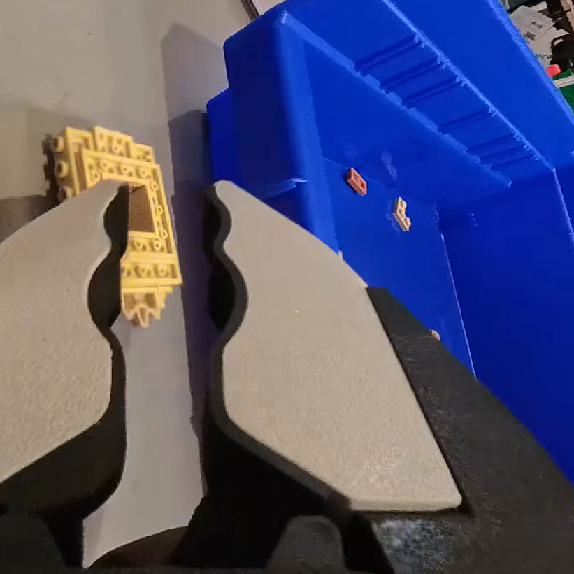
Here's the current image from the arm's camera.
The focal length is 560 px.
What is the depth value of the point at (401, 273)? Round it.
The point at (401, 273) sits about 36 cm away.

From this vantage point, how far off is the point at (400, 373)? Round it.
It's about 9 cm away.

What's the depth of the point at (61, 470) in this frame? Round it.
I'd say 7 cm.

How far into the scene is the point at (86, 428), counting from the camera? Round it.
The point at (86, 428) sits about 7 cm away.

